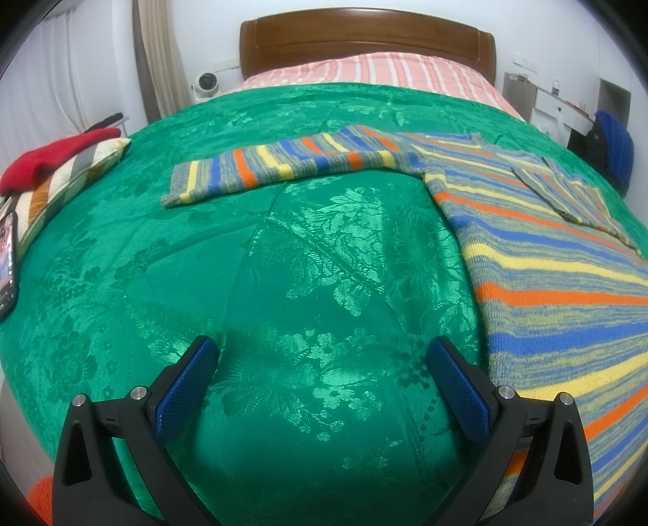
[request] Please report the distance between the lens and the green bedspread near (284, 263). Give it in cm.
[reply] 12.4 cm
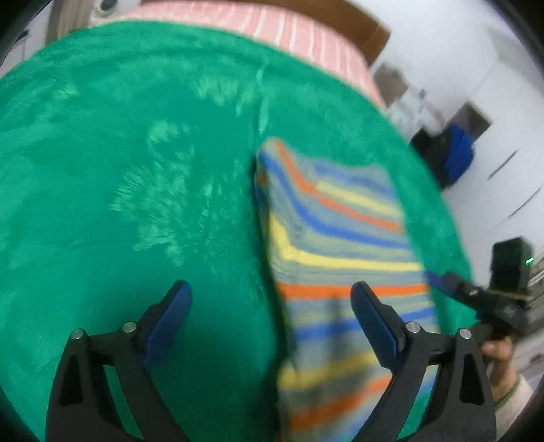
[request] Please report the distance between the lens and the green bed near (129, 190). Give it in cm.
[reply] 16.5 cm
